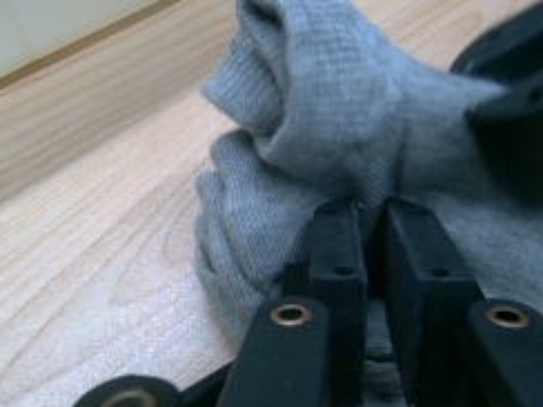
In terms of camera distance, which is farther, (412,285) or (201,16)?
(201,16)

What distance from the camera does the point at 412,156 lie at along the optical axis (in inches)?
3.18

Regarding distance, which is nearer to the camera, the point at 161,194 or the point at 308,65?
the point at 308,65

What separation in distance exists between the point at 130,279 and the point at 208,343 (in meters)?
0.03

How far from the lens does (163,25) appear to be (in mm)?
182

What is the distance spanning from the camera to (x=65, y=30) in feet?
0.54

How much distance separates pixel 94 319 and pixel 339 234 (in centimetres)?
6.9

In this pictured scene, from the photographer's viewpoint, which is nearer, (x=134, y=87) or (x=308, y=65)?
(x=308, y=65)

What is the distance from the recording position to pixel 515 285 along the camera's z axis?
0.08 meters

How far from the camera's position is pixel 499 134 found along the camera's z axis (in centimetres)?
7.4

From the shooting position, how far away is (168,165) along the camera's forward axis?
142 mm

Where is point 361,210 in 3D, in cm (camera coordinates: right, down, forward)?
(1.7, 0.1, 8.7)

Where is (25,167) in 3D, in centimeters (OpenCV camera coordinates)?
(-6.8, -1.0, 14.3)

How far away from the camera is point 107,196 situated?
136 mm

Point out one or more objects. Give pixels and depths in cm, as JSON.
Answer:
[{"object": "small grey sock", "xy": [341, 136], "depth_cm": 7.7}]

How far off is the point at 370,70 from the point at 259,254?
36mm

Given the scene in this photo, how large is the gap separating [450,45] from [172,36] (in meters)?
0.10

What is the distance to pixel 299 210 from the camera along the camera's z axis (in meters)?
0.09
